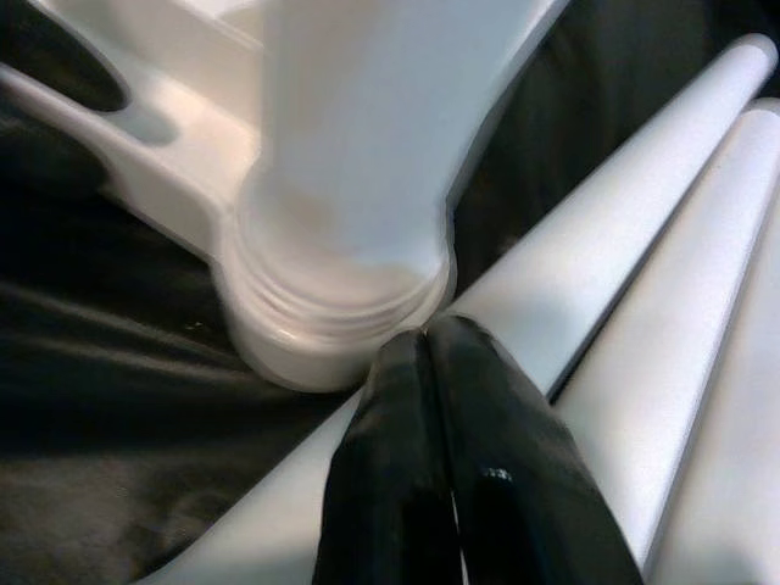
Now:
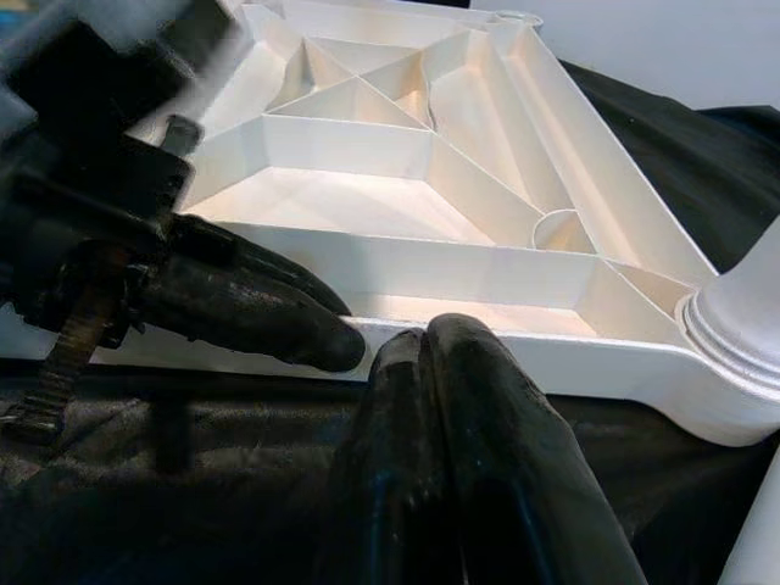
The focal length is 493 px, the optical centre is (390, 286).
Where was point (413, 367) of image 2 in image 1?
on the gripper
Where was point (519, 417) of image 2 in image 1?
on the gripper
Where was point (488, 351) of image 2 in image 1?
on the gripper
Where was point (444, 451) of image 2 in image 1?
on the gripper
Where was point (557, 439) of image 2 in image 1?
on the gripper
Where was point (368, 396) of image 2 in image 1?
on the gripper
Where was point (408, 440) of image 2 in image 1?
on the gripper
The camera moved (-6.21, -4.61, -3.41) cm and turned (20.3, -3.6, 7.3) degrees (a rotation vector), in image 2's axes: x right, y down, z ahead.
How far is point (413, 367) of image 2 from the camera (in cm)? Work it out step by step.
Match in image 1: it moves with the camera, so can't triangulate
Depth: about 7.7 cm
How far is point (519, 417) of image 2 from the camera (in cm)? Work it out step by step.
Match in image 1: it moves with the camera, so can't triangulate
Depth: about 6.2 cm
